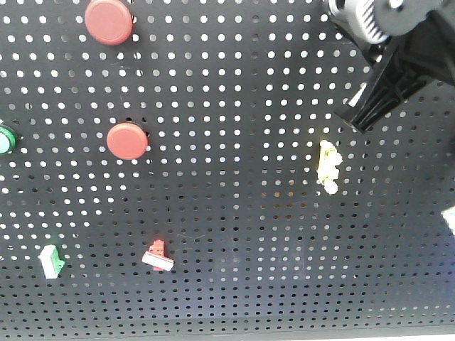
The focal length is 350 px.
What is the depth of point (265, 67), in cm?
34.0
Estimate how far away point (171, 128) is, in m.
0.36
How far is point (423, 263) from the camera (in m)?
0.46
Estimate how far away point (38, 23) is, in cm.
31.2
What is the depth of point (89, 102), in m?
0.35
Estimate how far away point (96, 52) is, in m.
0.33
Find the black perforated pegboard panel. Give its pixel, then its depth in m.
(167, 166), 0.382 m
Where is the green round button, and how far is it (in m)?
(8, 141), 0.345 m
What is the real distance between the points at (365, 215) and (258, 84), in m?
0.21
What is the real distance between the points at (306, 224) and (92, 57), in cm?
29.6
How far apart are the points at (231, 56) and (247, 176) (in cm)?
13.2
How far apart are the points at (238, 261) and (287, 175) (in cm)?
13.3
